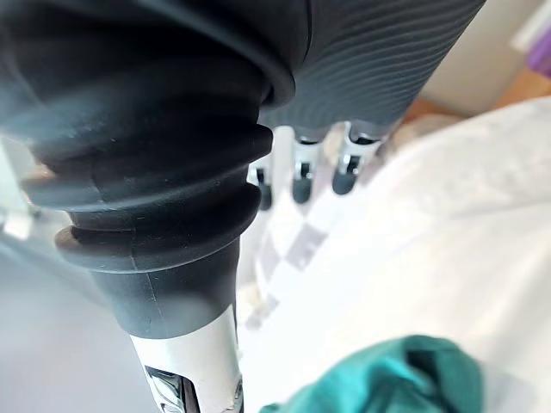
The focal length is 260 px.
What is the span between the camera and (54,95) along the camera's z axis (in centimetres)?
4.6

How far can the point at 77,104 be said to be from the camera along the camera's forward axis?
4.7 centimetres

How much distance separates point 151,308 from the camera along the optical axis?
8.7 cm

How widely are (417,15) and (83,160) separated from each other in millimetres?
85

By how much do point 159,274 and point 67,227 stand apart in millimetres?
29

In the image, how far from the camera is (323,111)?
0.09 metres

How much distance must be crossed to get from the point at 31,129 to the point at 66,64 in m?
0.02

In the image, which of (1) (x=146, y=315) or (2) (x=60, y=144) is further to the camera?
(1) (x=146, y=315)

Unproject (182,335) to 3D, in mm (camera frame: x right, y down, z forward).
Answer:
(-31, 42, 93)

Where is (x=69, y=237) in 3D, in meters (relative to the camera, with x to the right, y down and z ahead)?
(-0.055, 0.006, 0.072)

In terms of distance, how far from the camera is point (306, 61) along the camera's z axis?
0.07 m

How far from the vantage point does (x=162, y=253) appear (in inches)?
2.52

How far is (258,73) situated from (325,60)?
0.94 inches

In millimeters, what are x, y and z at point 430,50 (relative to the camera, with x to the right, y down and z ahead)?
(45, -47, 73)

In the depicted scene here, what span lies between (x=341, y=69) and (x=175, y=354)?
0.11 m

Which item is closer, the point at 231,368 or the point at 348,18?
the point at 348,18

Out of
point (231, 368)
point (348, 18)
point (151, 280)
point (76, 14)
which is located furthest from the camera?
point (231, 368)

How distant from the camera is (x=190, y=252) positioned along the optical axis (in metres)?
0.06

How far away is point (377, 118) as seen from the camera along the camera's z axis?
9.9 cm

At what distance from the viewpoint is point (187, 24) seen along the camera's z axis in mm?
48

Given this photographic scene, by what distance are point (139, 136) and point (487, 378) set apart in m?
0.25

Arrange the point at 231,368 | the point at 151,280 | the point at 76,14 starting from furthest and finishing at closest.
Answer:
the point at 231,368 > the point at 151,280 > the point at 76,14

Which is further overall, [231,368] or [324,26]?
[231,368]
